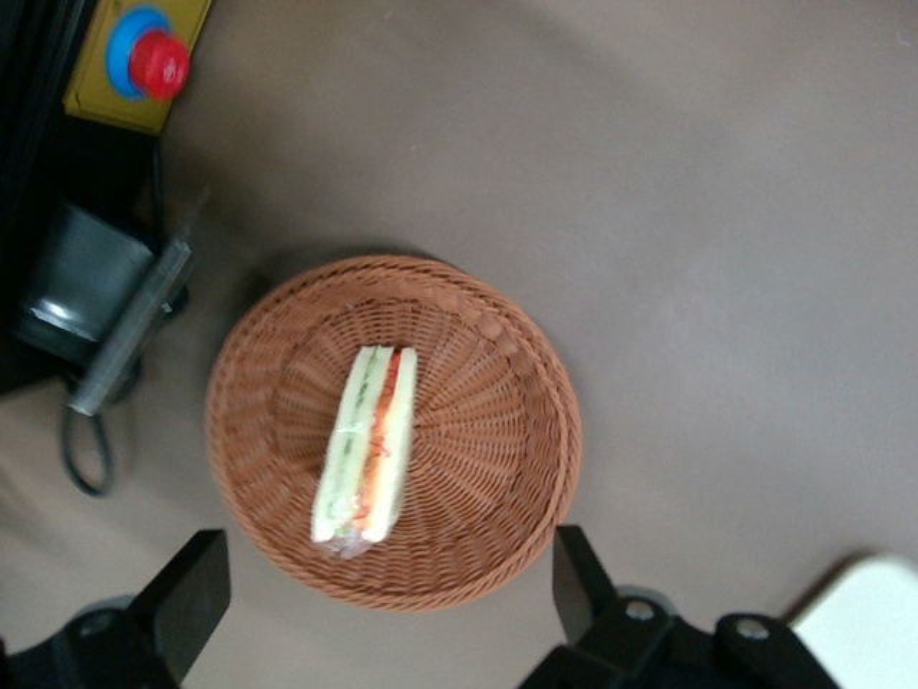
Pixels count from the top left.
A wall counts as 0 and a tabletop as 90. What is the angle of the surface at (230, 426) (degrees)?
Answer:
25 degrees
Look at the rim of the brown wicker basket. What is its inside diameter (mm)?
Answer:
273 mm
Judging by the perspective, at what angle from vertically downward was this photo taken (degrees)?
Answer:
13 degrees
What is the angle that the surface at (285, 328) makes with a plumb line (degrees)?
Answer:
31 degrees
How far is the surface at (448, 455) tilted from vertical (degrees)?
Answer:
87 degrees
